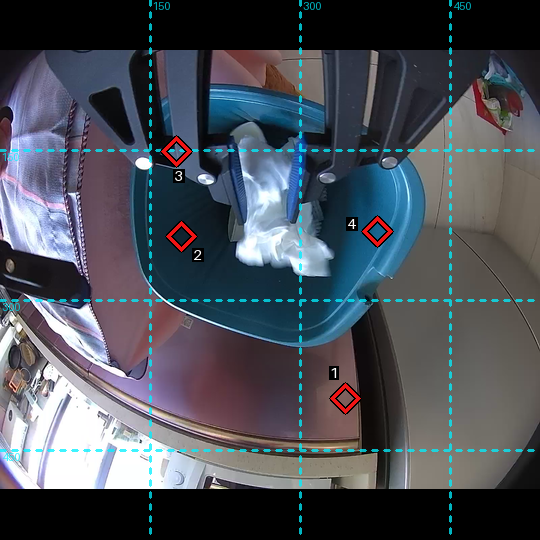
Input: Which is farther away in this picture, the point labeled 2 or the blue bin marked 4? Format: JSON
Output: {"estimate": "point labeled 2"}
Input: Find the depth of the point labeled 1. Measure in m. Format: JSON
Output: {"estimate_m": 0.32}
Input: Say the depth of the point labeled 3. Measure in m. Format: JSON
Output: {"estimate_m": 0.06}
